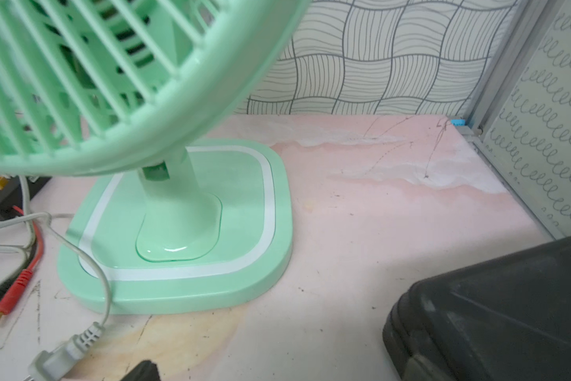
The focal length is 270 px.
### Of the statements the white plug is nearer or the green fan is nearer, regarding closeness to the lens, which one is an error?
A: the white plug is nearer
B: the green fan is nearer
A

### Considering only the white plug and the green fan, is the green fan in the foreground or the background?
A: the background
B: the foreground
B

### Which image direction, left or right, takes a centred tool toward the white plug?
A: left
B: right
A

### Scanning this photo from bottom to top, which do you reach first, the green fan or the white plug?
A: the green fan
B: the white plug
B

